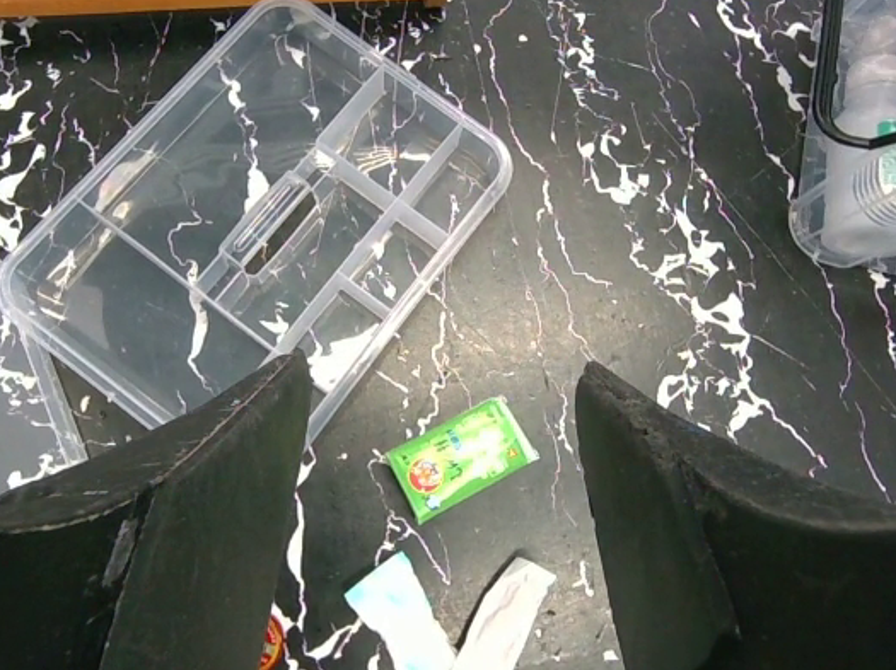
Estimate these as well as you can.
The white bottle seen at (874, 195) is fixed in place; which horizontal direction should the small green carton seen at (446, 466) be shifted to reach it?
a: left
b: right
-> b
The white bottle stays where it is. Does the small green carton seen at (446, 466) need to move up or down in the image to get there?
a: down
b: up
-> b
